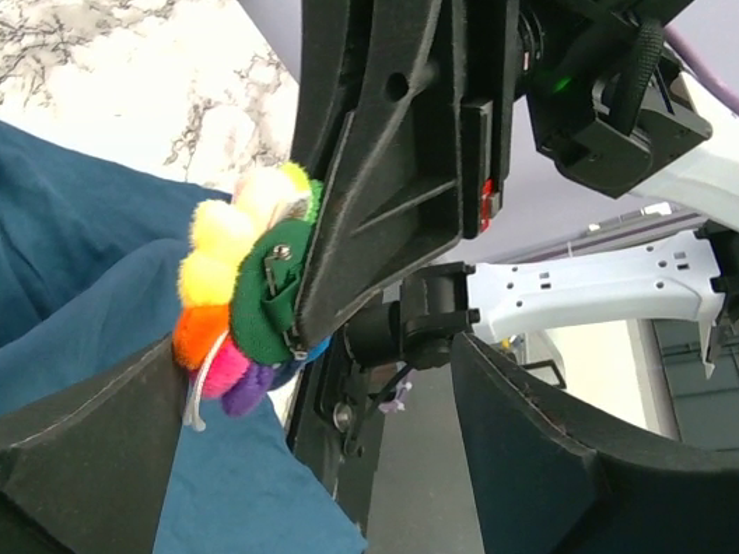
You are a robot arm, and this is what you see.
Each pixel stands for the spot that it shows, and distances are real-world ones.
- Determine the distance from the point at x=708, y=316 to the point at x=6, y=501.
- 48.2 cm.
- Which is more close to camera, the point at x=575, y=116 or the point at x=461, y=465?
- The point at x=575, y=116.
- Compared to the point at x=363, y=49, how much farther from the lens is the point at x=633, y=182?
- 9.8 cm.
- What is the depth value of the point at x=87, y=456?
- 8.7 cm.
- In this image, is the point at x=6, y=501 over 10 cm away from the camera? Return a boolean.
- False
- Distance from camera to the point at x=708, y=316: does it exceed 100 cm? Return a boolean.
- False
